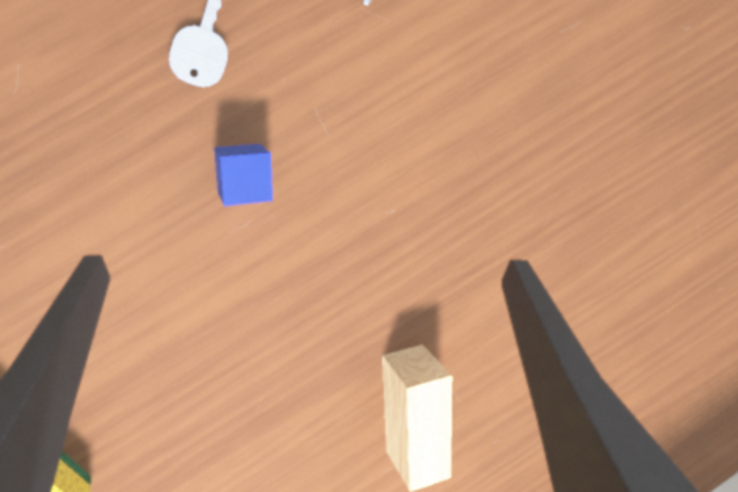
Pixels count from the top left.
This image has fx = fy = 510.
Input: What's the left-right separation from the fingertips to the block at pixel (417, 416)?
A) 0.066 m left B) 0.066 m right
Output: B
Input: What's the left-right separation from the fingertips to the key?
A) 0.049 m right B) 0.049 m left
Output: B
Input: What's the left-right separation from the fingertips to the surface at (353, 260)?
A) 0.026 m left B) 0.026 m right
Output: B
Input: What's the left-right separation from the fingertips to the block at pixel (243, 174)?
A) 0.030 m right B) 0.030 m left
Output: B
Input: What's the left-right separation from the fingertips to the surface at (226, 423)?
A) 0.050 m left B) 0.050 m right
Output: A
